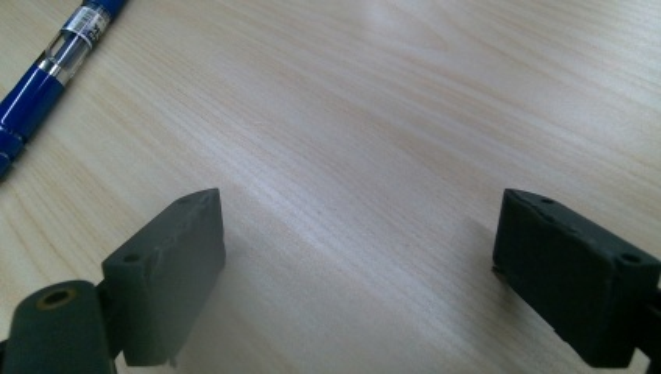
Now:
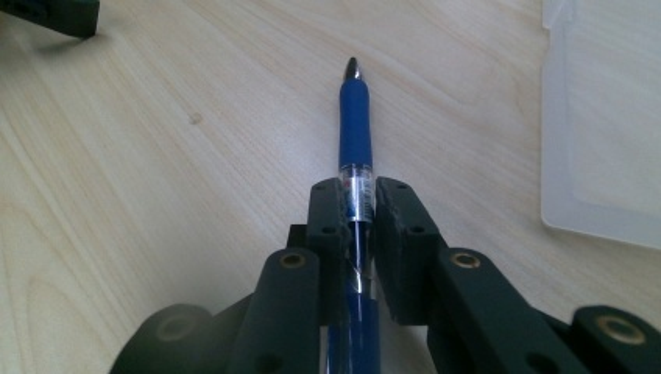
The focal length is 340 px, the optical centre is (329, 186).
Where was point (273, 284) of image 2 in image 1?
on the gripper
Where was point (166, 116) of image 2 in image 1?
out of view
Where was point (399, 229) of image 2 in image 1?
on the gripper
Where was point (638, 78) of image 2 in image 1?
out of view
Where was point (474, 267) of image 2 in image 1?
on the gripper
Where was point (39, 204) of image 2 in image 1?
out of view
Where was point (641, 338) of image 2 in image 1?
on the gripper
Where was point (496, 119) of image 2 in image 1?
out of view
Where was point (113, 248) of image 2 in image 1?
out of view
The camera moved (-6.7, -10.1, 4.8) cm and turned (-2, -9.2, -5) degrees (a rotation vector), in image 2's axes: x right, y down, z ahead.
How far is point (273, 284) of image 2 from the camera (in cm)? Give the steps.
In image 1: it moves with the camera, so can't triangulate
Estimated depth ≈ 6.2 cm
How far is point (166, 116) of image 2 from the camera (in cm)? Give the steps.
In image 1: out of view, so can't triangulate
Estimated depth ≈ 15.0 cm
